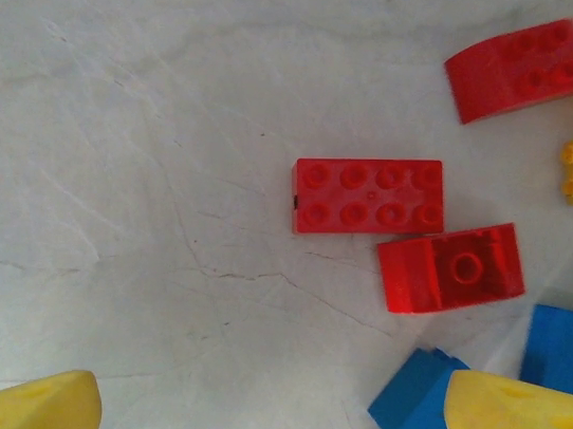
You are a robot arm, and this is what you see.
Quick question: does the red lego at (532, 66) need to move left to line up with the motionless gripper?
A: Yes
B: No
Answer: A
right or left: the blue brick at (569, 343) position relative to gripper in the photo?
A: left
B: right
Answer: B
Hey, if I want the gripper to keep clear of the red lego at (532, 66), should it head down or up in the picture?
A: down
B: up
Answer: A
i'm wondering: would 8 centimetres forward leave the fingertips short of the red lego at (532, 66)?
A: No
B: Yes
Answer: B
